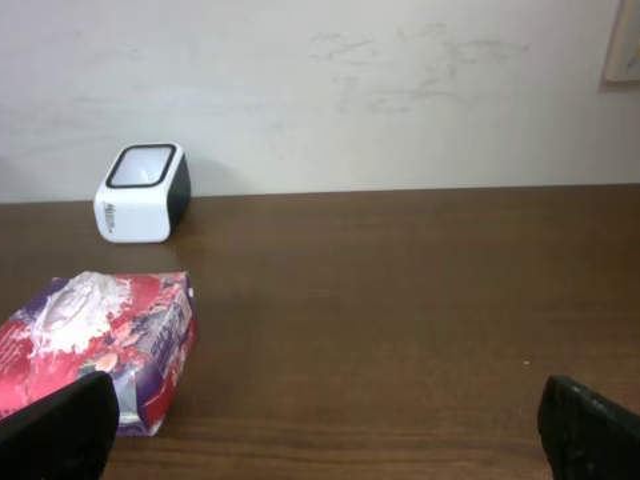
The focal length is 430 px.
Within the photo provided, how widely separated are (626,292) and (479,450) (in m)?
0.235

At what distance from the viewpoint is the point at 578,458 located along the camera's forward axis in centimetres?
8.1

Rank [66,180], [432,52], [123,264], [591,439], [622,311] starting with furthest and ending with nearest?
[66,180] > [432,52] > [123,264] > [622,311] > [591,439]

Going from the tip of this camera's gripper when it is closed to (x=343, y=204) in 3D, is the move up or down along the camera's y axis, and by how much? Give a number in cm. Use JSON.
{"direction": "up", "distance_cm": 8.3}

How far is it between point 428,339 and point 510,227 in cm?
23.0

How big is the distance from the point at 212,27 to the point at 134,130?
0.182 metres

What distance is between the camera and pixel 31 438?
69 mm

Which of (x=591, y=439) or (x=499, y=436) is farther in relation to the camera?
(x=499, y=436)

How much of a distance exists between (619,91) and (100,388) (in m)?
0.660

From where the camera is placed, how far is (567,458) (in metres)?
0.084

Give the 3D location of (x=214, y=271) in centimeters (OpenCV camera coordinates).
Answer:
(-11.3, 3.3, 46.3)

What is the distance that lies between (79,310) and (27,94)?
0.442 meters

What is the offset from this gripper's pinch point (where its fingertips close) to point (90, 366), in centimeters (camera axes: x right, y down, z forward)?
(-14.1, 4.2, 17.0)

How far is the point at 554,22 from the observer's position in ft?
1.664

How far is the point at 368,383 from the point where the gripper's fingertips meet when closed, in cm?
23.5

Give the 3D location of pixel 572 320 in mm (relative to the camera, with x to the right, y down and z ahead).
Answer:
(213, 68, 361)

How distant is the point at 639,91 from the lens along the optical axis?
21.22 inches

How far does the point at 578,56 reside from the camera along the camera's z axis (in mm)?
524

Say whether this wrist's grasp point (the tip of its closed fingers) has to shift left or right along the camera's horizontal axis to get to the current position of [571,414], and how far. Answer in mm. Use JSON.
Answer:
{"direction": "right", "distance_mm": 48}

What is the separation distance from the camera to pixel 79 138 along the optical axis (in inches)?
24.27

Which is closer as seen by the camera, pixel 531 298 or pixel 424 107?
pixel 531 298

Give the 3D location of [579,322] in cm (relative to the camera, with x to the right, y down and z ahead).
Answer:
(21.8, 6.9, 35.8)

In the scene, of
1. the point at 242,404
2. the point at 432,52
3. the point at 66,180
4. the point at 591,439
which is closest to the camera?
the point at 591,439

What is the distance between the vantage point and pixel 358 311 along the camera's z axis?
38.8 cm

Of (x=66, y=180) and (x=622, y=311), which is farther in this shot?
(x=66, y=180)

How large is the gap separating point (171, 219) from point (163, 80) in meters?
0.192

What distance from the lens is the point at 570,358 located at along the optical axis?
1.066 feet
